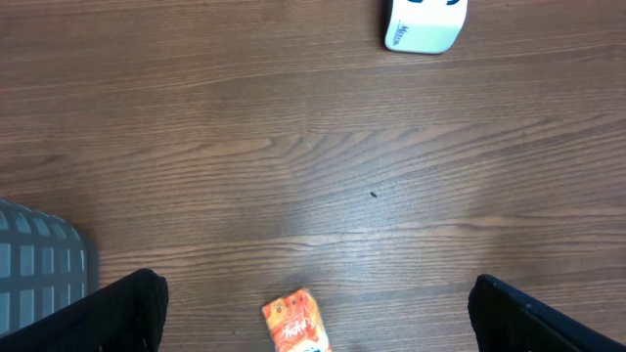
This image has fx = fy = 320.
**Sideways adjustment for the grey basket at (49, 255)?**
Approximately 22.0 centimetres to the left.

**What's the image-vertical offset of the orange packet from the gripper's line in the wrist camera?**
Shift 19.5 centimetres down to line up.

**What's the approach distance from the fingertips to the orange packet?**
About 15.7 centimetres along the axis.

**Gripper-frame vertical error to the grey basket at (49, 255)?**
It's 10.1 centimetres down.

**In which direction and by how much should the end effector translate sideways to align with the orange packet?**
2.3 centimetres to the left, more or less.

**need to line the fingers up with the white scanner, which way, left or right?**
Right.

